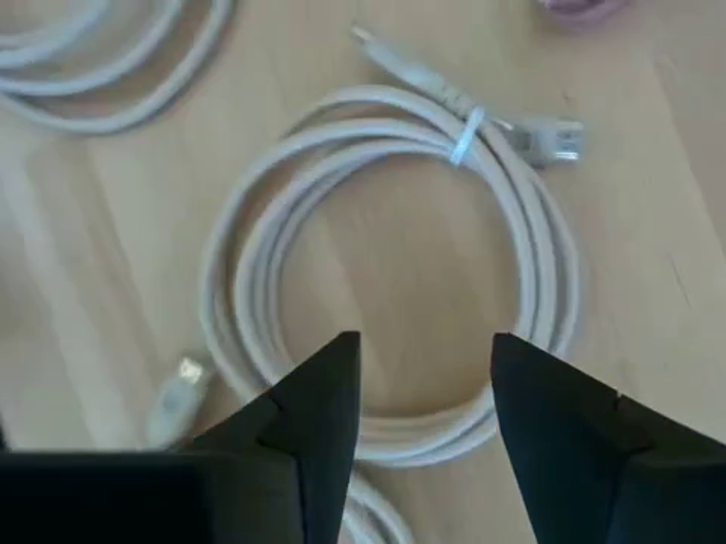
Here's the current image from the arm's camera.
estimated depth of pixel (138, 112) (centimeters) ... 21.9
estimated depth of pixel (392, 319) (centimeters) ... 20.3
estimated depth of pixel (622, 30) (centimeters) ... 18.2
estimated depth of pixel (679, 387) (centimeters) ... 18.3
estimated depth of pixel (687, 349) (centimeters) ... 18.2
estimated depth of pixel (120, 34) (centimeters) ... 22.2
